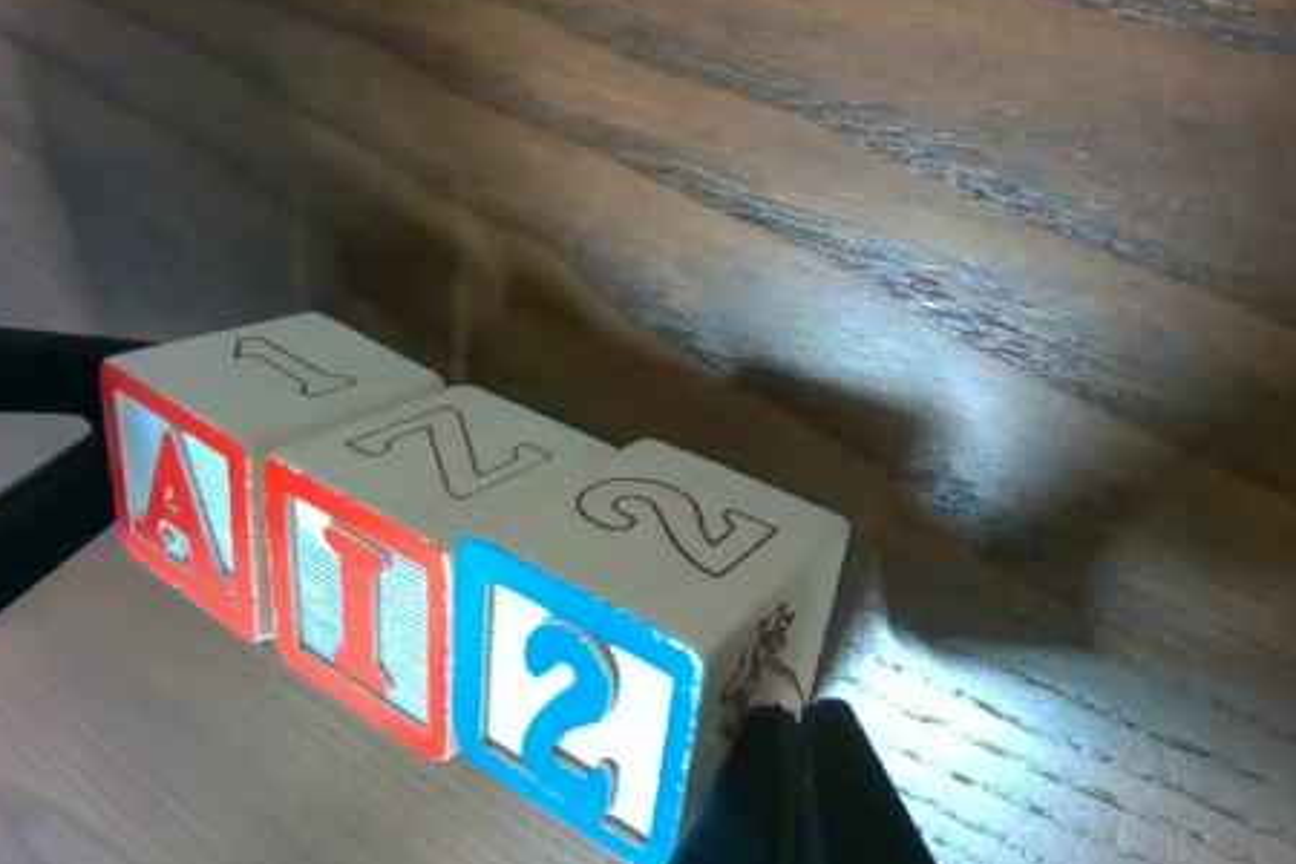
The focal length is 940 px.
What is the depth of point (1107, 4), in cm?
7.7
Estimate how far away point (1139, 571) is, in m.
0.090
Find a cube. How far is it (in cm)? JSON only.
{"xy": [433, 473], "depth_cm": 10.3}
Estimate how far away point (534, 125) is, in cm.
10.9
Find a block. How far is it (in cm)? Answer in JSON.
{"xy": [214, 396], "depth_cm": 11.3}
